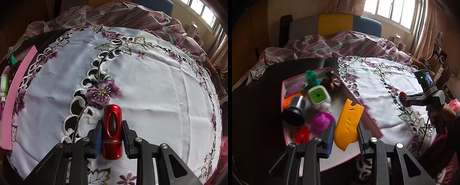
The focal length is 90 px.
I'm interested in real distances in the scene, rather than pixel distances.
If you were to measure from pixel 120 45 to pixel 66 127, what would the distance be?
23.0 cm

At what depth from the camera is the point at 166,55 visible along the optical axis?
216 mm

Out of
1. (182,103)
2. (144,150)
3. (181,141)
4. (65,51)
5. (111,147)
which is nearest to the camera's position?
(144,150)

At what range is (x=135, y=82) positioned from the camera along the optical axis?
0.524 feet

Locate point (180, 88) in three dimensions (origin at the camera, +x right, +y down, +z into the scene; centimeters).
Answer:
(17.0, -2.6, 16.8)

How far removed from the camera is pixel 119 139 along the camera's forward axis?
100 mm

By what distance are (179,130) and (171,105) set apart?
5.4 cm

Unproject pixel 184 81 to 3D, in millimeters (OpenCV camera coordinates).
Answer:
(205, -53, 181)

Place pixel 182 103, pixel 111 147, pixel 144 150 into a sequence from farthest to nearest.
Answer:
pixel 182 103, pixel 111 147, pixel 144 150

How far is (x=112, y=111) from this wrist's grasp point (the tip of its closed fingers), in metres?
0.029

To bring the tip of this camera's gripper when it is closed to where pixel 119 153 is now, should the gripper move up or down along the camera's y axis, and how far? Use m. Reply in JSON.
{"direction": "down", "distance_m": 0.033}

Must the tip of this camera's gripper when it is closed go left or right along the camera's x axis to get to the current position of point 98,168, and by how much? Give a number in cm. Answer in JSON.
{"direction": "left", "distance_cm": 2.0}

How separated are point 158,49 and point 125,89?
20.9cm

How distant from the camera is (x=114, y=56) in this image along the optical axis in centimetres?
18.3

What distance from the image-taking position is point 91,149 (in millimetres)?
68

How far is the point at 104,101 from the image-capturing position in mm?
137

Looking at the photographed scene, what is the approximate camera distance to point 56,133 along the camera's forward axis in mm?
106

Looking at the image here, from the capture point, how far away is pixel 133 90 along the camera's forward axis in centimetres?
15.1

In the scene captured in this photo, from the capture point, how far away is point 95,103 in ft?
0.439

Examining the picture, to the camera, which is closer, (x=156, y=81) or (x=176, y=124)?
(x=176, y=124)

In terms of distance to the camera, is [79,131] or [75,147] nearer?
[75,147]

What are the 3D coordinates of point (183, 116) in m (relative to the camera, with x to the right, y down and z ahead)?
(0.153, 0.036, 0.139)

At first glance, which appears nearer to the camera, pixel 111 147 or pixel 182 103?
pixel 111 147

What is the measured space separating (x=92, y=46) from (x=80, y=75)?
4.01 inches

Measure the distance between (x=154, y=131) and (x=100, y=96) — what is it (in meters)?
0.106

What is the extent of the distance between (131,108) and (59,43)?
0.908ft

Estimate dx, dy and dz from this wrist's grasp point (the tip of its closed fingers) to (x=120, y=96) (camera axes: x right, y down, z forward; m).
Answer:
(0.013, -0.042, 0.015)
